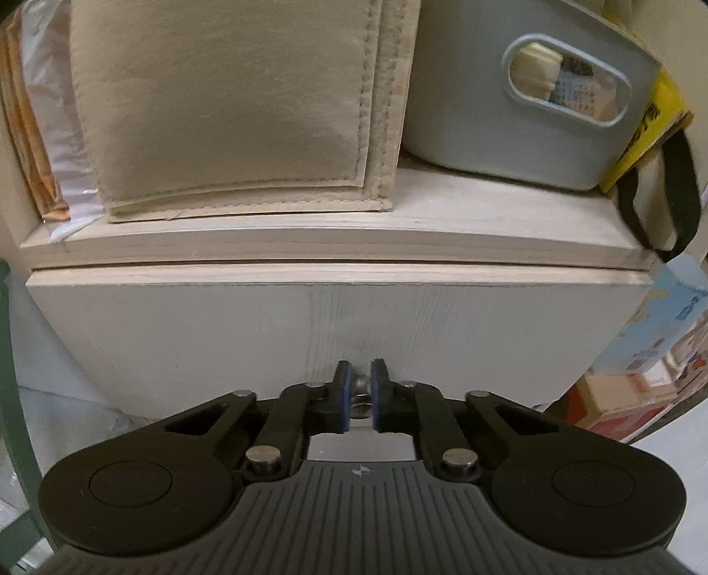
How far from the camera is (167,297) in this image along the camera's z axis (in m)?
0.127

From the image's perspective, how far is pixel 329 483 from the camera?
2.20 inches

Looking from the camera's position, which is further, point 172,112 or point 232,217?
point 232,217

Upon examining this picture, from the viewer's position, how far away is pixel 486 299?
14.6 centimetres

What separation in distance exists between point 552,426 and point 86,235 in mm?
186

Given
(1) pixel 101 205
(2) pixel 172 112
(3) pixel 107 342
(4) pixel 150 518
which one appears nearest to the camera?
(4) pixel 150 518

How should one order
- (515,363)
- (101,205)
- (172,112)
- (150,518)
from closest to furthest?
1. (150,518)
2. (172,112)
3. (101,205)
4. (515,363)

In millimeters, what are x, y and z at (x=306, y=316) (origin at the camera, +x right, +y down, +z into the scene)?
(-24, 12, 142)

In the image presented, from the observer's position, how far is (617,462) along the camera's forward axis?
0.158 feet

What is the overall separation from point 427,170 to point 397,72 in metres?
0.077

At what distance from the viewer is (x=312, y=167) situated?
4.58 inches

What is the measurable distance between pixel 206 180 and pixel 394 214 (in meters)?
0.076

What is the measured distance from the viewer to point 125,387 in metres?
0.175

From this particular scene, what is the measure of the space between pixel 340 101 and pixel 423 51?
0.061 metres

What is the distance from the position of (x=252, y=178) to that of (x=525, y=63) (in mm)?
133

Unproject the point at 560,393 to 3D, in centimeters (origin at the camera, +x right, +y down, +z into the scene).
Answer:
(17.4, 9.1, 24.4)

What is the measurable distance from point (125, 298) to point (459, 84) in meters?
0.182

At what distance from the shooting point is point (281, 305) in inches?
5.37

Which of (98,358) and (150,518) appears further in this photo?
(98,358)

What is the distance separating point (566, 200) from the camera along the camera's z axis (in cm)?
17.1

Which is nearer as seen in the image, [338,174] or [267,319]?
[338,174]

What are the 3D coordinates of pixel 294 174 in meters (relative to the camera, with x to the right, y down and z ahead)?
(-0.025, -0.043, 0.117)

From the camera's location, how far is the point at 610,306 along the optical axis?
16.3cm
